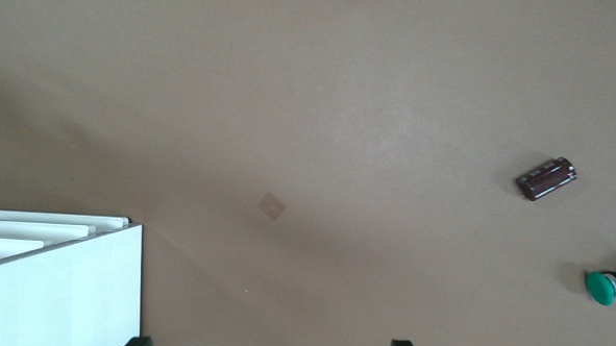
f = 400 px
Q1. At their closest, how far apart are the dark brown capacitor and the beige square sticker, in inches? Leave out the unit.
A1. 10.8

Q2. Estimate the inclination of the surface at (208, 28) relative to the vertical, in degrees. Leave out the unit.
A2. 90

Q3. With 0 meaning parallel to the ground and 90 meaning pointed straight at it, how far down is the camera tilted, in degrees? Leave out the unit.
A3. 84

